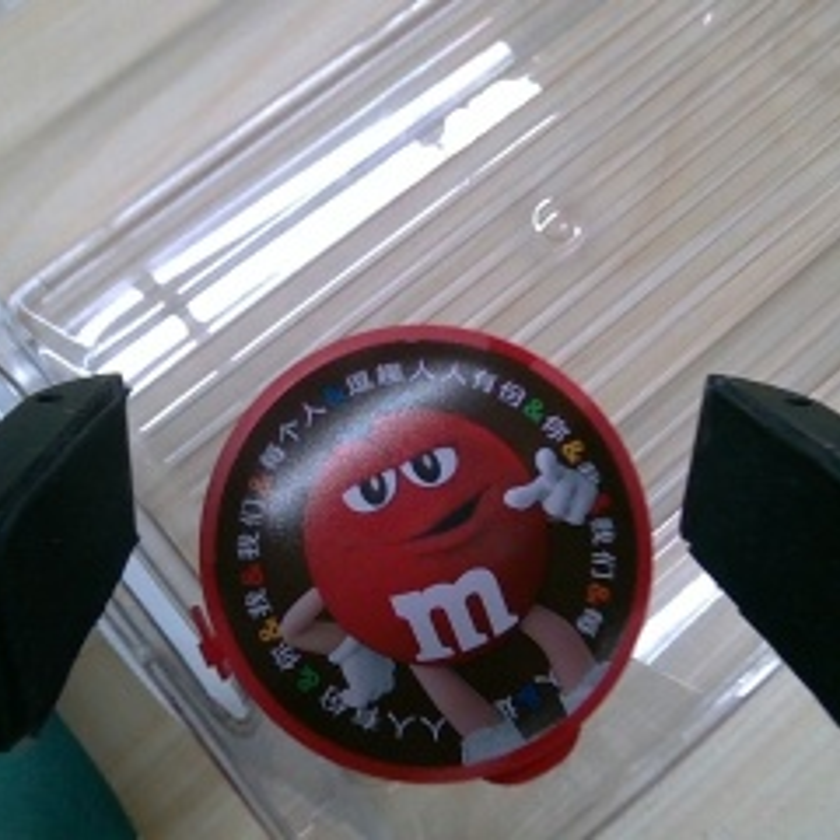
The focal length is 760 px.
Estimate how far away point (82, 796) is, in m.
0.17
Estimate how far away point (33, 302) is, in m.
0.20
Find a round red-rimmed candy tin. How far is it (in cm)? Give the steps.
Location: (425, 526)
Edges: (425, 327), (425, 778)
Span in pixels = 778 - 327 = 451 px
Real span ≈ 5.4 cm
Distance = focal length × real span / span in pixels = 760 × 5.4 / 451 = 9.1 cm
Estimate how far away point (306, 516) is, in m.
0.09
